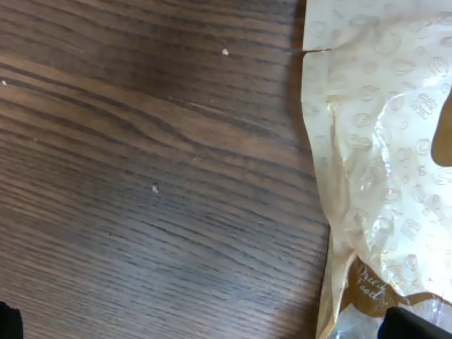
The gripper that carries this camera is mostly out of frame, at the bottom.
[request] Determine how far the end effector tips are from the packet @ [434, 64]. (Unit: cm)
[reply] 10.3 cm
